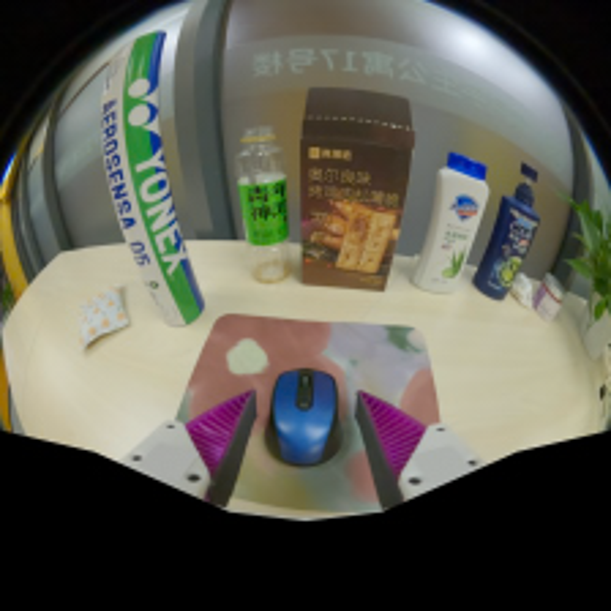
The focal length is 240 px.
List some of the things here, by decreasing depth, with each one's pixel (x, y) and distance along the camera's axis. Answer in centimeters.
- floral mouse pad: [238, 355], 24.8 cm
- clear plastic bottle: [260, 162], 22.9 cm
- white bottle: [462, 189], 21.1 cm
- brown snack box: [358, 145], 19.6 cm
- blue computer mouse: [301, 429], 15.4 cm

